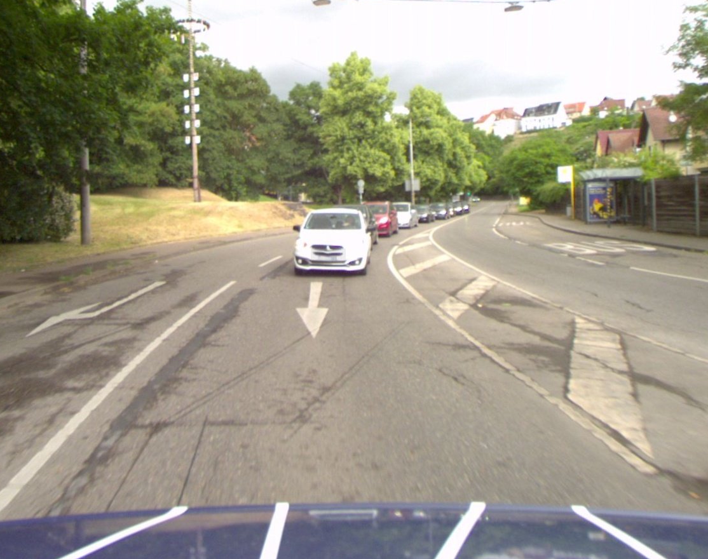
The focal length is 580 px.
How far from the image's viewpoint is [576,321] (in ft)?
28.2

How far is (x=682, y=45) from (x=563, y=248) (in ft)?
23.6

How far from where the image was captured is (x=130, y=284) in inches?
482

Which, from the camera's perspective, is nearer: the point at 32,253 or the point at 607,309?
the point at 607,309

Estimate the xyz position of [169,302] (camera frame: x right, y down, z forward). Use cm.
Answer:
(-334, 41, 1008)

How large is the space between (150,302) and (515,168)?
5324cm

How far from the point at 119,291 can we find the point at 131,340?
14.8ft

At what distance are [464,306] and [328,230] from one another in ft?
18.8

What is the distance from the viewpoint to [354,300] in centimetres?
1020

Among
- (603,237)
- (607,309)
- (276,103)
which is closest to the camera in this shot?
(607,309)

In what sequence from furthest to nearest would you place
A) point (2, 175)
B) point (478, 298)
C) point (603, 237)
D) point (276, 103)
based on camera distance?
point (276, 103), point (603, 237), point (2, 175), point (478, 298)

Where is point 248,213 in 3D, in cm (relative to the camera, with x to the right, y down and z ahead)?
(-659, -401, 3449)

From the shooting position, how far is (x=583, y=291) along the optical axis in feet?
37.4

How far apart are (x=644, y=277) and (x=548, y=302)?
448 centimetres

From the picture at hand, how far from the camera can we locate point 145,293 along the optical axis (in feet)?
35.8

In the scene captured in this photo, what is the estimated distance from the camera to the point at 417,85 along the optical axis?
68059 mm

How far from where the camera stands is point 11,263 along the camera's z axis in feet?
47.1

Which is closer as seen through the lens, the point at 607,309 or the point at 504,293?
the point at 607,309

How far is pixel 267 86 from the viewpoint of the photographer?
6742cm

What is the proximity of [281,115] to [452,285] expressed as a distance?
61398 mm

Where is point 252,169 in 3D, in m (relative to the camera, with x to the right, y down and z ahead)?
(-12.54, -13.34, 67.81)

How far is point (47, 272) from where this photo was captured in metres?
13.5

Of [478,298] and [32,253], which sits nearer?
[478,298]
